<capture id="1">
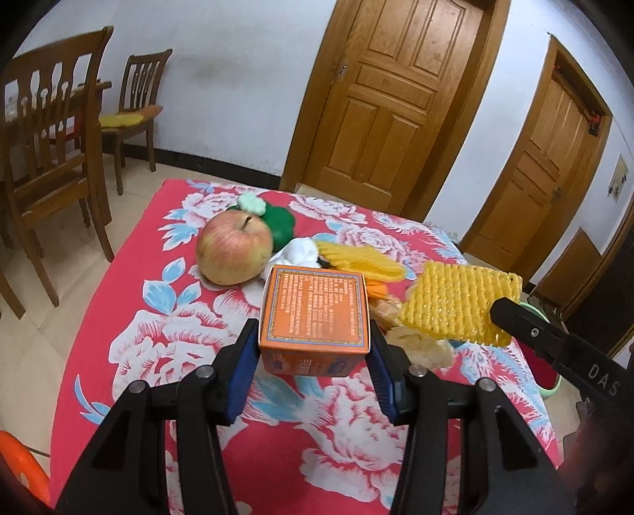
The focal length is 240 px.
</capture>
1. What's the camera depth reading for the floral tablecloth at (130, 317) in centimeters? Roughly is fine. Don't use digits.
seventeen centimetres
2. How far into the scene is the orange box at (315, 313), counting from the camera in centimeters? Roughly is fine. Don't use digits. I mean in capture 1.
eleven centimetres
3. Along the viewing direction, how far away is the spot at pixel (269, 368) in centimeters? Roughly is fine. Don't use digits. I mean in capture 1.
twelve centimetres
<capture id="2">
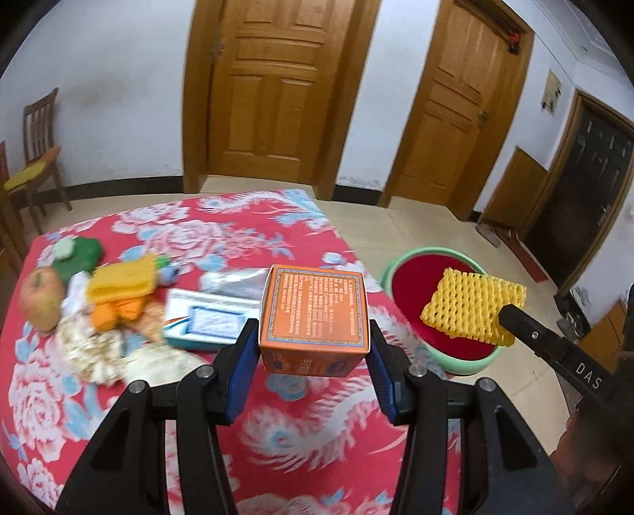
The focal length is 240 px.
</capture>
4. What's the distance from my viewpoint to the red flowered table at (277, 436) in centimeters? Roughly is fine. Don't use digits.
sixteen centimetres
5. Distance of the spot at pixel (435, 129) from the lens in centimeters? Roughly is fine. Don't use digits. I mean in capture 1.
one hundred thirty-one centimetres
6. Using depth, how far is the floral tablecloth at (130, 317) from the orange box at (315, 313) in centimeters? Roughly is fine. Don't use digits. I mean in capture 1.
eighteen centimetres
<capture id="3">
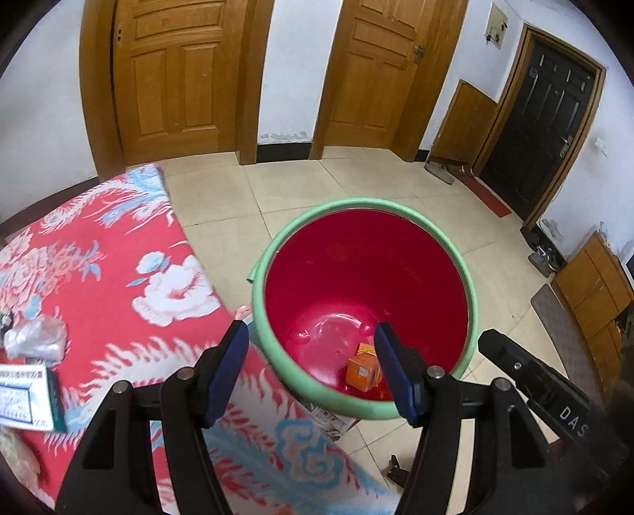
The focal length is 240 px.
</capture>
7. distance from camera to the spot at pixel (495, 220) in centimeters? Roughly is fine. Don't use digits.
one hundred fifty-six centimetres
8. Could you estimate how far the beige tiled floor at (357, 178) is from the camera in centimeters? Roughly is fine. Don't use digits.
one hundred forty-five centimetres
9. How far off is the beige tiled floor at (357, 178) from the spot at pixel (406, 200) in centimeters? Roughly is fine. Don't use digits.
thirty-three centimetres
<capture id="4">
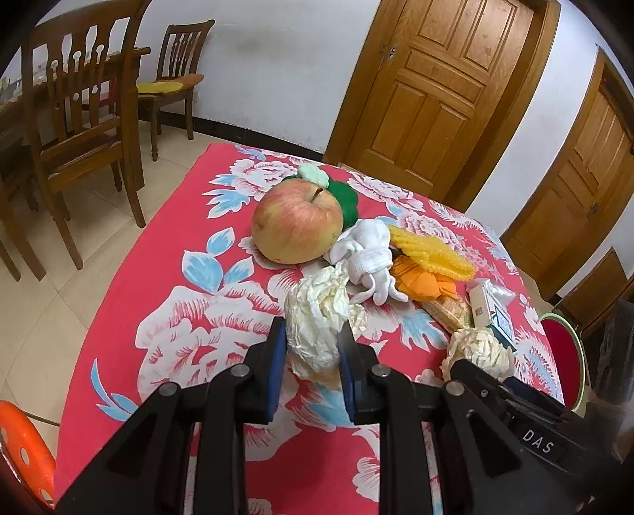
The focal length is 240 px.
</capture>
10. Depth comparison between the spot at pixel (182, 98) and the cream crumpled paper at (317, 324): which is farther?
the spot at pixel (182, 98)
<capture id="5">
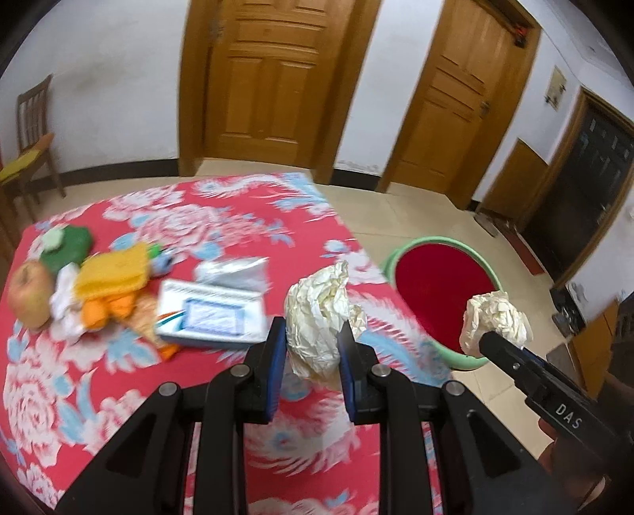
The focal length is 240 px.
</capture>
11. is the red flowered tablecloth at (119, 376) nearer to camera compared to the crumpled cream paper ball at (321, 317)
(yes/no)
no
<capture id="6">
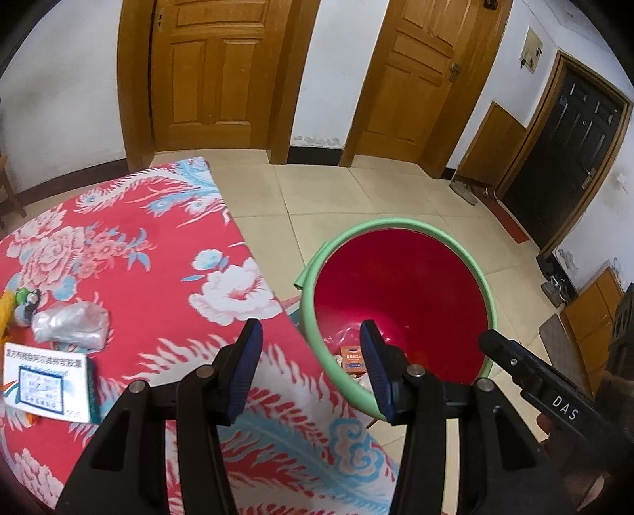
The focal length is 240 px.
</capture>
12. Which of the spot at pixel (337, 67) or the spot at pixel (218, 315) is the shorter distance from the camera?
the spot at pixel (218, 315)
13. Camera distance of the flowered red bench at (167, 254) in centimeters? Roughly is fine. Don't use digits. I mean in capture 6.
nineteen centimetres
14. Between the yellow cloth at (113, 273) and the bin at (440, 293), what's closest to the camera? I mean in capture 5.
the yellow cloth
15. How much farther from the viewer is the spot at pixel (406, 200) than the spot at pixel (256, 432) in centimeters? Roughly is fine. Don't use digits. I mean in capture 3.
one hundred twenty-nine centimetres
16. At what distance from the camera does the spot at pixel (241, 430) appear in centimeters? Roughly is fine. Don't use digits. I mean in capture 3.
eleven centimetres
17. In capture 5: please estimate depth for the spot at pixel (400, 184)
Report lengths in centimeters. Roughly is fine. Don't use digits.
one hundred eighty-six centimetres
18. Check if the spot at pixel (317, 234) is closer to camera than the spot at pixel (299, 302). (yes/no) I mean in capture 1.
no
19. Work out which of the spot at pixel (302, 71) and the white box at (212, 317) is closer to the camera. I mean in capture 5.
the white box at (212, 317)
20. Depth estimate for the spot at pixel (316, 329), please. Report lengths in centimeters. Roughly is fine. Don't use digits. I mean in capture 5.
ten centimetres
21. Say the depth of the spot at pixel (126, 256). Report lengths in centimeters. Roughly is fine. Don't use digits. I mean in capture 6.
eighteen centimetres
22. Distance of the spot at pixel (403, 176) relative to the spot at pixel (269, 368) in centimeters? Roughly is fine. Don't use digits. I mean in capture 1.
one hundred seventy-two centimetres
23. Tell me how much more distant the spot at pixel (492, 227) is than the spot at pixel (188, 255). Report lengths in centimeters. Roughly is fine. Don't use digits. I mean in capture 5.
one hundred fifty-four centimetres
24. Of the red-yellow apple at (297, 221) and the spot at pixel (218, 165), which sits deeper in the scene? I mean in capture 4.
the spot at pixel (218, 165)
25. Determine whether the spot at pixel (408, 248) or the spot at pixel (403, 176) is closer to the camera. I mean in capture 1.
the spot at pixel (408, 248)
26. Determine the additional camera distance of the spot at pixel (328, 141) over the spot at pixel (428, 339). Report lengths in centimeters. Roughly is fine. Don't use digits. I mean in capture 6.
ninety-nine centimetres
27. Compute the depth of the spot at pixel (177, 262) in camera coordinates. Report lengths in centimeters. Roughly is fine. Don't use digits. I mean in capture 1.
twenty-three centimetres
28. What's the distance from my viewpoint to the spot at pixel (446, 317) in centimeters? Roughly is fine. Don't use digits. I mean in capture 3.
twenty-seven centimetres
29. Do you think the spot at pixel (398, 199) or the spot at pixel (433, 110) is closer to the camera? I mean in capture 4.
the spot at pixel (398, 199)
